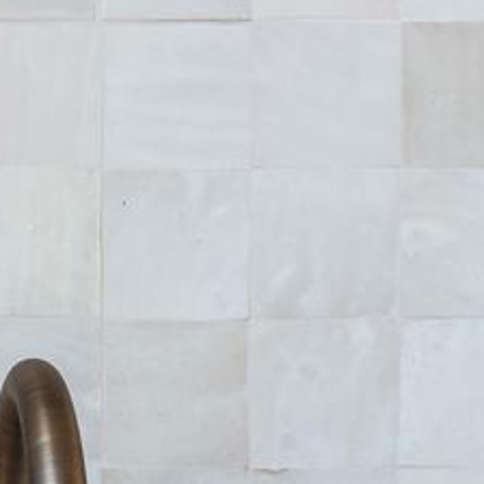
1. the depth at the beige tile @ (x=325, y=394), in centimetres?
That's 125.4 cm.
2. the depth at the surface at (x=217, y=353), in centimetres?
That's 125.3 cm.
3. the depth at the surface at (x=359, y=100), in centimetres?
That's 124.8 cm.
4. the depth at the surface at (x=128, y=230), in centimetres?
That's 124.9 cm.
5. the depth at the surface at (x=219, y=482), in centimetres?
That's 125.5 cm.
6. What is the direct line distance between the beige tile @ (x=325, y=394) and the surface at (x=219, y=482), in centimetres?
About 9.2 cm.
